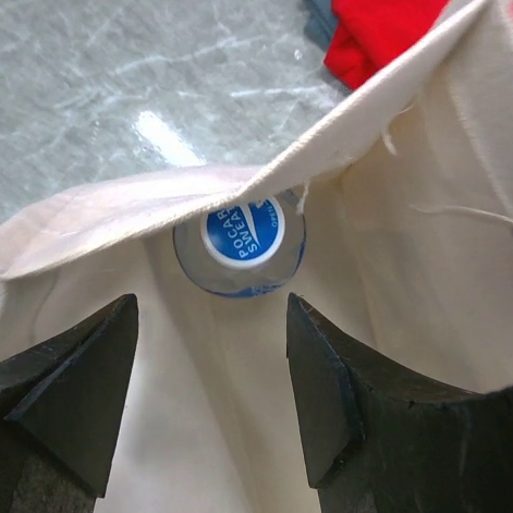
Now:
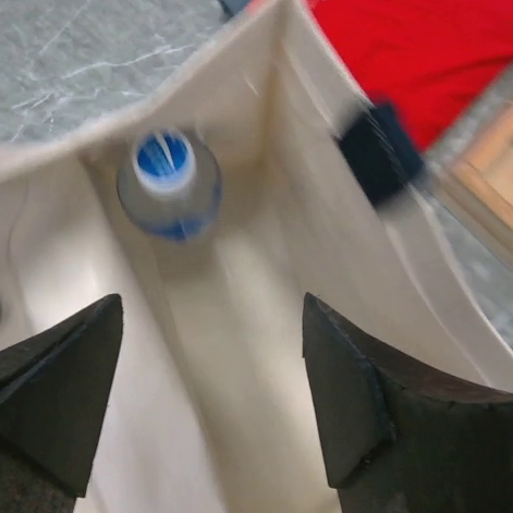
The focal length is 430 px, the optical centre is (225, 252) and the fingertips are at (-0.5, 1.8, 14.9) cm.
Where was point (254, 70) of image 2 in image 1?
[393, 115]
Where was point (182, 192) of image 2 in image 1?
[261, 262]
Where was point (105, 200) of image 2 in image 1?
[156, 260]
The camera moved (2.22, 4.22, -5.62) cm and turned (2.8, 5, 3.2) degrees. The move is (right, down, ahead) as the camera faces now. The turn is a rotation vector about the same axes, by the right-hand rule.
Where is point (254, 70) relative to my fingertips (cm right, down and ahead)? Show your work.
Same point in image 1: (393, 115)
Lens distortion: small
Without the rotation = (393, 115) rotated by (-2.8, -5, -3.2) degrees = (342, 134)
Parallax in x = 342 - 254 = 88 px
Pixels from centre = 342 - 225 = 117 px
Depth = (focal length · move right - pixels from centre · move ahead) / parallax = (430 · 2.22 - 117 · (-5.62)) / 88 = (954.6 - (-657.54)) / 88 = 1612.14 / 88 = 18.3 cm
Right of the camera = (x - centre x) · depth / focal length = (254 - 225) · 18.3 / 430 = 1.2 cm
Down from the camera = (y - centre y) · depth / focal length = (70 - 252) · 18.3 / 430 = -7.7 cm
From the fingertips = (right, down, depth) - fingertips = (1.2, -7.7, 18.3) - (-0.5, 1.8, 14.9) = (1.7, -9.5, 3.4) cm
Between the fingers? no
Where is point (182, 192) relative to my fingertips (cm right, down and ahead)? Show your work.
Same point in image 1: (261, 262)
Lens distortion: small
Without the rotation = (261, 262) rotated by (-2.8, -5, -3.2) degrees = (225, 282)
Parallax in y = 282 - 192 = 90 px
Pixels from centre = 282 - 252 = 30 px
Depth = (focal length · move down - pixels from centre · move ahead) / parallax = (430 · 4.22 - 30 · (-5.62)) / 90 = (1814.6 - (-168.6)) / 90 = 1983.2 / 90 = 22.0 cm
Right of the camera = (x - centre x) · depth / focal length = (182 - 225) · 22.0 / 430 = -2.2 cm
Down from the camera = (y - centre y) · depth / focal length = (192 - 252) · 22.0 / 430 = -3.1 cm
From the fingertips = (right, down, depth) - fingertips = (-2.2, -3.1, 22.0) - (-0.5, 1.8, 14.9) = (-1.7, -4.9, 7.1) cm
Between the fingers? no
